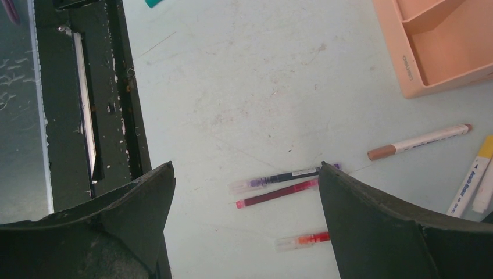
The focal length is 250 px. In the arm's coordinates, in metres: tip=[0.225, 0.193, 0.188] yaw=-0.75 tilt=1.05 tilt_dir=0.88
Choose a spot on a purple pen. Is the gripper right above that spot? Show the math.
Purple pen: pixel (243, 186)
Going straight down, the gripper lands at: (261, 174)
Offset right in the picture: about -0.022 m
Offset up in the picture: about -0.015 m
Picture right, in the arm's axes = (cos(yaw), sin(yaw)) = (cos(-0.75), sin(-0.75)) = (0.732, -0.682)
Picture up, in the arm's axes = (-sin(yaw), cos(yaw)) = (0.682, 0.732)
Move = offset right * picture right + offset up * picture up = -0.022 * (0.732, -0.682) + (-0.015) * (0.682, 0.732) = (-0.026, 0.004) m
Goal = tip + move = (0.225, 0.193) + (-0.026, 0.004) = (0.199, 0.197) m
Distance to move = sqrt((-0.026)^2 + 0.004^2) = 0.026 m
Lined up (within 0.02 m)? 0.026 >= 0.02, so no
